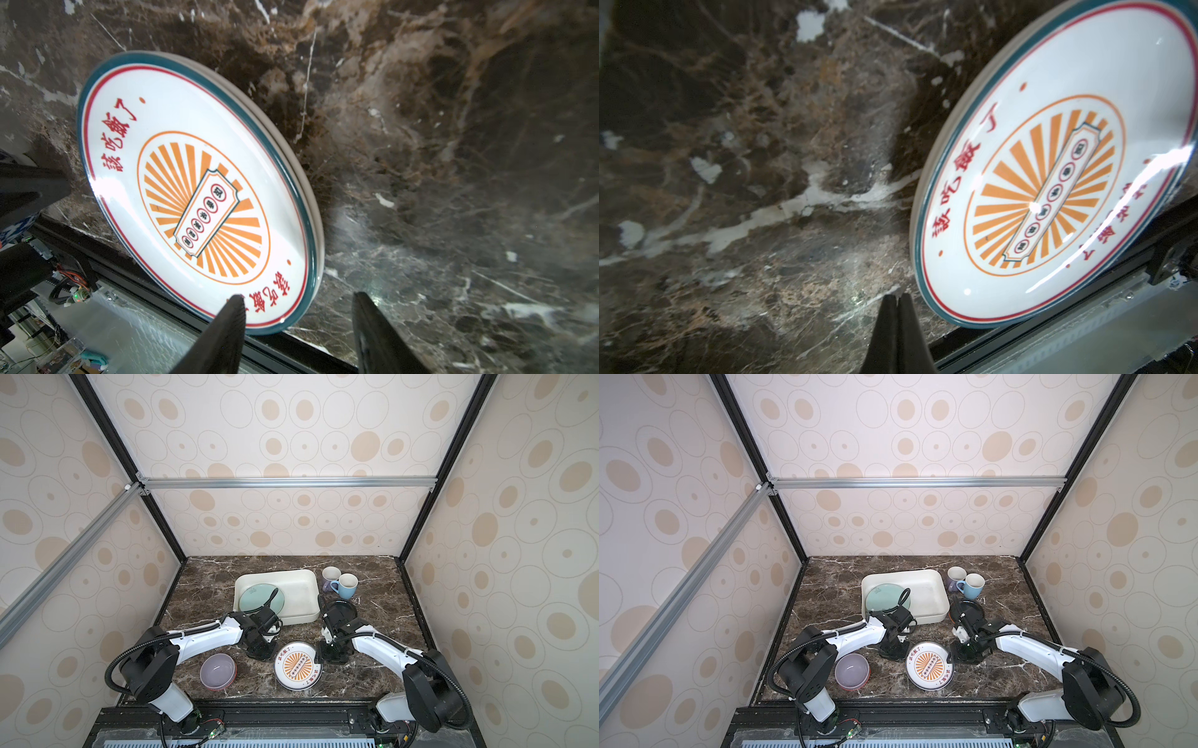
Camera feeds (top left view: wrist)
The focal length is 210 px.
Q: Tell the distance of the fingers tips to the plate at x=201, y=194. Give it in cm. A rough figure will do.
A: 9 cm
